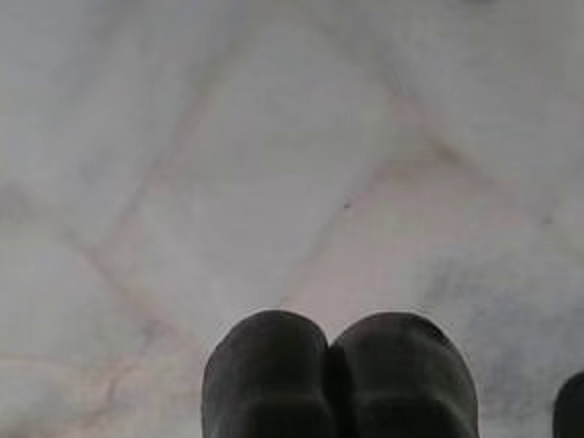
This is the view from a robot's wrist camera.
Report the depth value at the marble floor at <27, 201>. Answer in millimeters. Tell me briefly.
About 668 millimeters from the camera.
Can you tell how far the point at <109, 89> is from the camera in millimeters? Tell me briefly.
About 674 millimeters from the camera.
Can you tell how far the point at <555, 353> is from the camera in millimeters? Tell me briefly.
Its depth is about 605 millimeters.
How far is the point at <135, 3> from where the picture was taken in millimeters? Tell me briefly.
Depth: 683 millimeters.
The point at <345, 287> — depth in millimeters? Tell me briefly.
I'd estimate 628 millimeters.
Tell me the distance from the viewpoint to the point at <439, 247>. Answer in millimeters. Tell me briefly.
It's about 625 millimeters away.
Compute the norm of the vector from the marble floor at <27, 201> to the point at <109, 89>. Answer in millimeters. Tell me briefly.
Approximately 115 millimeters.
